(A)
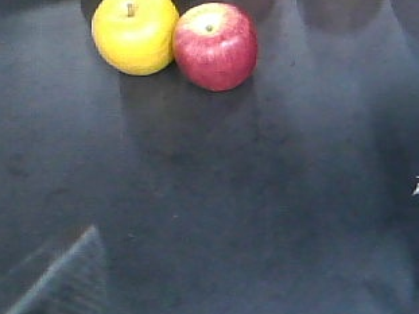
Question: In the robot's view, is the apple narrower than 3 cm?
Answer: Nope

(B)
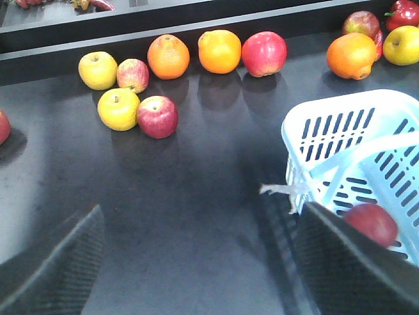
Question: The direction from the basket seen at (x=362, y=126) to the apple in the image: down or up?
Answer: up

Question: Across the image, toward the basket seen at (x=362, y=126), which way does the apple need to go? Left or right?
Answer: right

